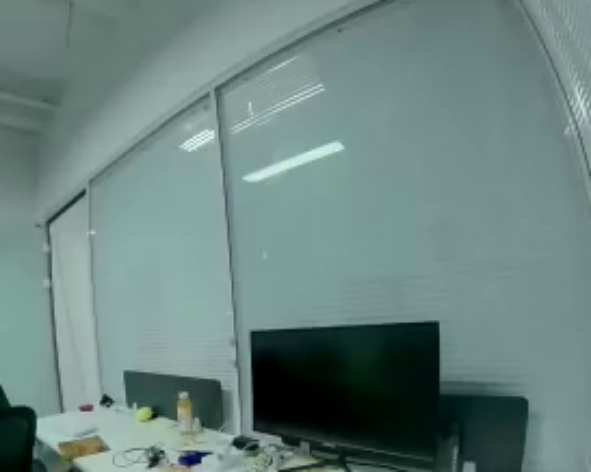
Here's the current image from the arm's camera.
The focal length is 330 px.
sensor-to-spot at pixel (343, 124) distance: 1.27 meters
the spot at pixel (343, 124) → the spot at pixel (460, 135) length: 0.40 meters
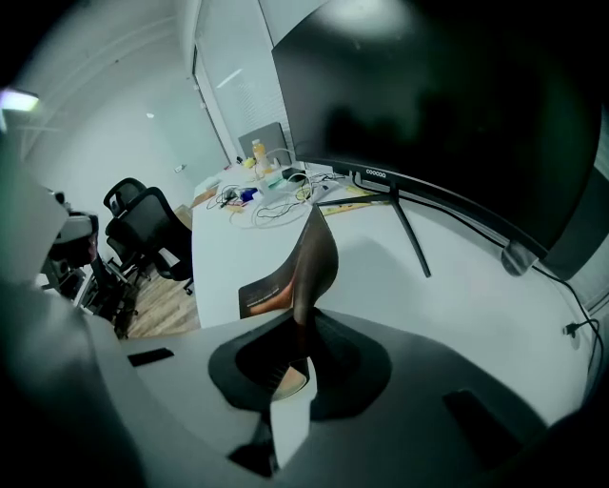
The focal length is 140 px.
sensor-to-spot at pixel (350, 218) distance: 0.34 meters
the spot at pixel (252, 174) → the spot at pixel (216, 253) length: 0.68 meters
